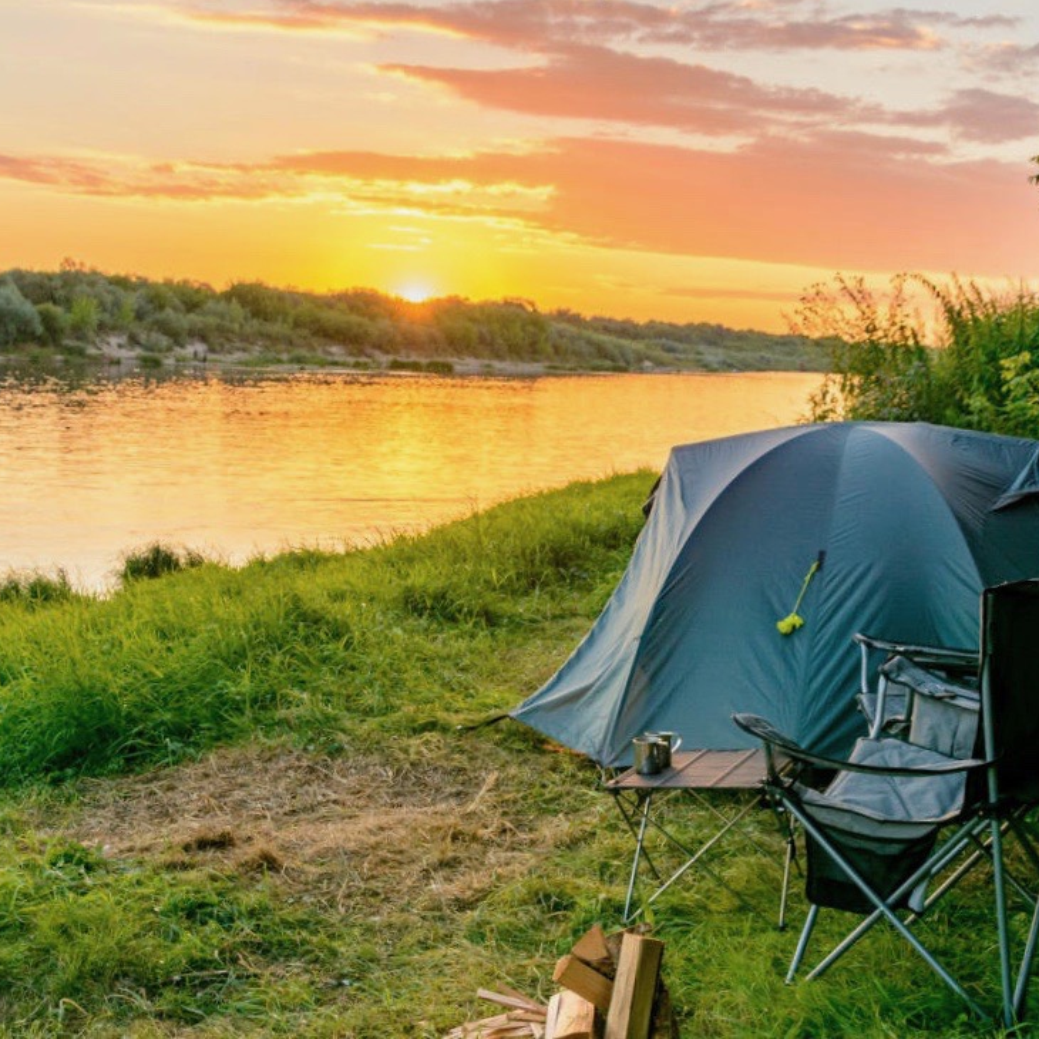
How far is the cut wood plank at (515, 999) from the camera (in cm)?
337.5
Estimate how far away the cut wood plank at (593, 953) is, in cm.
311.1
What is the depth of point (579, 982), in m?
3.014
